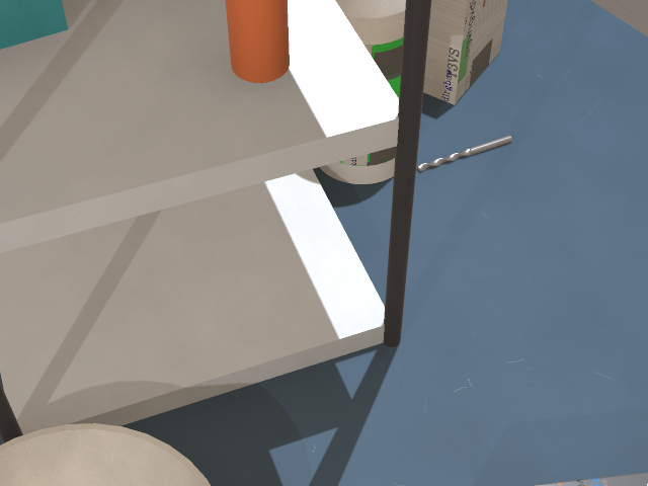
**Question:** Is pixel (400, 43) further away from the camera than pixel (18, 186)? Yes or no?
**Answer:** yes

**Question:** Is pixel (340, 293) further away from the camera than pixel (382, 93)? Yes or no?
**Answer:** yes

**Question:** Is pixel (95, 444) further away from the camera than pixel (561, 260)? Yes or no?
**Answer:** no

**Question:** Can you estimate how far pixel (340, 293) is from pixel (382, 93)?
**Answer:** around 13.8 cm

